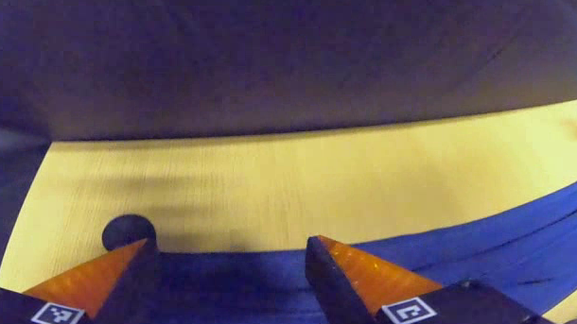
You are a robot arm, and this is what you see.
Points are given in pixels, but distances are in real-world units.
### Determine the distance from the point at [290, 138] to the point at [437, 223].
about 199 mm

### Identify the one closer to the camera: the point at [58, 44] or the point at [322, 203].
the point at [58, 44]

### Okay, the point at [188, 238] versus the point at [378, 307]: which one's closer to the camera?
the point at [378, 307]

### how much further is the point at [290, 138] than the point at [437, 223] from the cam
about 53 mm

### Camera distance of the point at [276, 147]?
about 335 mm

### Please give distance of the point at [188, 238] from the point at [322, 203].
about 132 mm

